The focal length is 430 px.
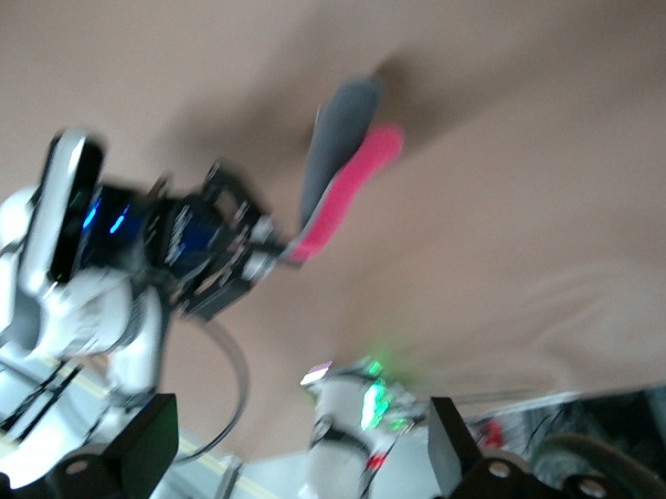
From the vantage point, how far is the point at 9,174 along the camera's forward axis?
76.4 cm

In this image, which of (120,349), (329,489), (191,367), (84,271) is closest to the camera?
(84,271)

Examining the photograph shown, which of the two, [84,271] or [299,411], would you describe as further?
[299,411]

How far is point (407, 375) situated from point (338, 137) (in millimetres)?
597

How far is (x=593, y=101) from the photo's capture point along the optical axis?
0.47m

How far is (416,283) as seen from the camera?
0.71 meters

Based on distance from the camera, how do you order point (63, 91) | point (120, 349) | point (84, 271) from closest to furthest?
point (84, 271), point (120, 349), point (63, 91)

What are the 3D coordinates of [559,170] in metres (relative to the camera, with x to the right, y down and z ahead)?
(0.285, -0.099, 0.532)

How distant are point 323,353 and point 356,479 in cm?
24.4

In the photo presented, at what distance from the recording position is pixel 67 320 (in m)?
0.36

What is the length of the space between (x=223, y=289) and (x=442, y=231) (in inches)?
13.79

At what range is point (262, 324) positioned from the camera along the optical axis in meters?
0.88

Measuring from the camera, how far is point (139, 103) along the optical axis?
0.61 m

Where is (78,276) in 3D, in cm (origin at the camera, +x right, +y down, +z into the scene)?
(-21.5, 2.3, 36.0)

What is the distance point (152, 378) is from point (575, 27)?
1.893ft

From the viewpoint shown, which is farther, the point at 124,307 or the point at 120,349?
the point at 120,349

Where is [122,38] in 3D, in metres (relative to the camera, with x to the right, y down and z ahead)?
(-0.274, -0.275, 0.551)

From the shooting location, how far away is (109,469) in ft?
0.36

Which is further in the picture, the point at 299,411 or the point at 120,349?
the point at 299,411

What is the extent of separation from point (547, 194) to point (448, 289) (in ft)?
0.73

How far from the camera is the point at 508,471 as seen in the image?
0.332 ft

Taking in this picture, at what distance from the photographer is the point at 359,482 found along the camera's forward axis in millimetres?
778

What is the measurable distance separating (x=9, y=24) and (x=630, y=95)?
0.78 meters
